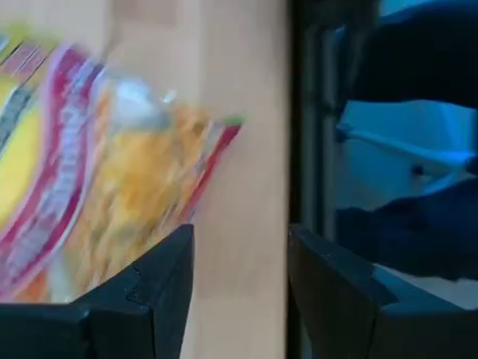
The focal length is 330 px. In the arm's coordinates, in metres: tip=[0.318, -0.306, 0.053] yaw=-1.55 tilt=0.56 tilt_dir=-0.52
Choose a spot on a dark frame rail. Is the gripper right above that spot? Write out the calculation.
Dark frame rail: at (313, 113)
Spot straight below the gripper: (194, 231)
Gap right in the image ~ 0.065 m
Gap up in the image ~ 0.064 m
Image right, in the arm's axes = (cos(yaw), sin(yaw)) = (cos(-1.55), sin(-1.55)) = (0.021, -1.000)
Image up, in the arm's axes = (-sin(yaw), cos(yaw)) = (1.000, 0.021)
Move = gap right * image right + gap up * image up = 0.065 * (0.021, -1.000) + 0.064 * (1.000, 0.021) = (0.065, -0.064) m
New position = tip + move = (0.318, -0.306) + (0.065, -0.064) = (0.383, -0.370) m
Length of the move = sqrt(0.065**2 + (-0.064)**2) = 0.091 m
Lined up (within 0.02 m)? 0.091 >= 0.02, so no
